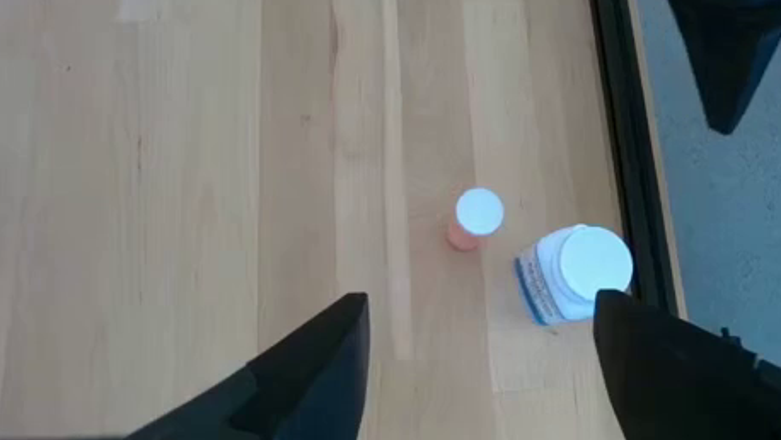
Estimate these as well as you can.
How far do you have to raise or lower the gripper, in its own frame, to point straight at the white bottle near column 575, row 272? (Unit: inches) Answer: The up/down move of the end effector in its own frame that lines it up with the white bottle near column 575, row 272 is 2.5 in down.
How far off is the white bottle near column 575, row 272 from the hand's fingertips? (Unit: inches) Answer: The fingertips are 7.1 in from the white bottle near column 575, row 272.
